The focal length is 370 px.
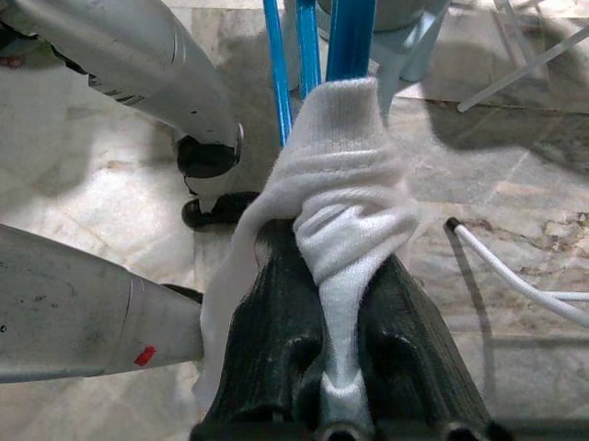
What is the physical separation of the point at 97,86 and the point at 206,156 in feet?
0.599

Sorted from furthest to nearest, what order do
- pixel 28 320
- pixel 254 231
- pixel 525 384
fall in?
pixel 525 384 > pixel 28 320 > pixel 254 231

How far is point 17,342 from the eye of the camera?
0.218 metres

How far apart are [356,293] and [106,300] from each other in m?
0.257

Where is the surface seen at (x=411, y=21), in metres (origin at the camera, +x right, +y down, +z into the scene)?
(0.234, -0.390, 0.743)

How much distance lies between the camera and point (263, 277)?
0.067 m

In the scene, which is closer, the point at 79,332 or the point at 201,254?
the point at 79,332

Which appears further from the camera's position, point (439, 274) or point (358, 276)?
point (439, 274)

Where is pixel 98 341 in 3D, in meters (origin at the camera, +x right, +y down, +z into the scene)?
(-0.139, 0.088, 0.265)

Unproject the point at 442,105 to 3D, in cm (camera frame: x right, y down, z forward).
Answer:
(40.5, -30.8, 102.4)

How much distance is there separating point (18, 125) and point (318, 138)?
1.115 m

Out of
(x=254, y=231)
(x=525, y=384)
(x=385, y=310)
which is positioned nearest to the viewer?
(x=385, y=310)

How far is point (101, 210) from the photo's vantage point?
858 millimetres

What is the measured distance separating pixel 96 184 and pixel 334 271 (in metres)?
0.947

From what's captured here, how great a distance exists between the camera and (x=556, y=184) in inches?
38.36

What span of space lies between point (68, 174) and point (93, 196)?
88mm

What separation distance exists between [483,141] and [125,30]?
0.951 metres

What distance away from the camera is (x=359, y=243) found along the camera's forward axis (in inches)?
2.59

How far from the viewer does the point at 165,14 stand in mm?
327

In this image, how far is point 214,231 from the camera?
85.5 centimetres

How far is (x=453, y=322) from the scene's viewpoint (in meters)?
0.839

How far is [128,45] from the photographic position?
0.305 metres

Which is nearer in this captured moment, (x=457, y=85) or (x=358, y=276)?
(x=358, y=276)
